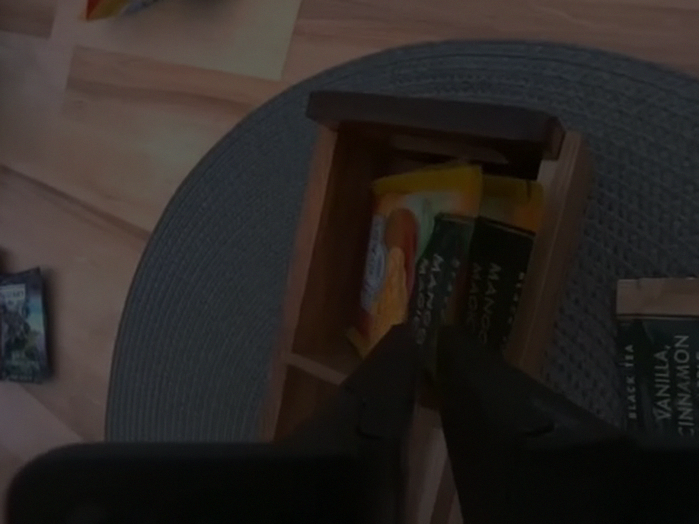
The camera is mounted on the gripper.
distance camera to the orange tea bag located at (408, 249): 132 millimeters
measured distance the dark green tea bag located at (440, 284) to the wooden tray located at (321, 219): 51 millimeters
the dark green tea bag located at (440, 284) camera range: 118 millimeters
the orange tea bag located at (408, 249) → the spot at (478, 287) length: 23 millimeters
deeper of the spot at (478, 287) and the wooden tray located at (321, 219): the wooden tray located at (321, 219)
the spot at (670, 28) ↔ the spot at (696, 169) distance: 47 millimeters
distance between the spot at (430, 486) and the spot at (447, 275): 96 millimeters
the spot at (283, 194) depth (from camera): 220 millimeters
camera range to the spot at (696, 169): 138 millimeters
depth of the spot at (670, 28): 144 millimeters
